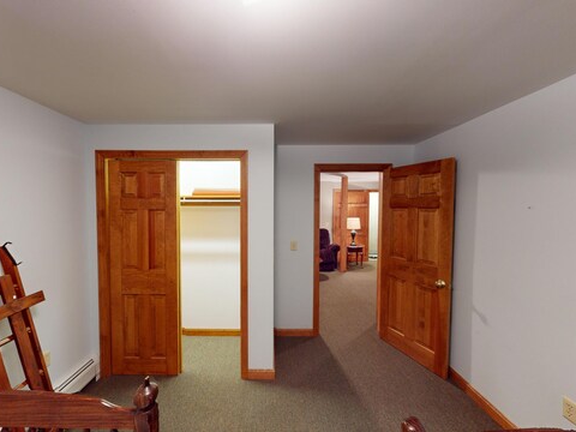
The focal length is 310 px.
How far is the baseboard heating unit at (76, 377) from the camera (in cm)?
257.9
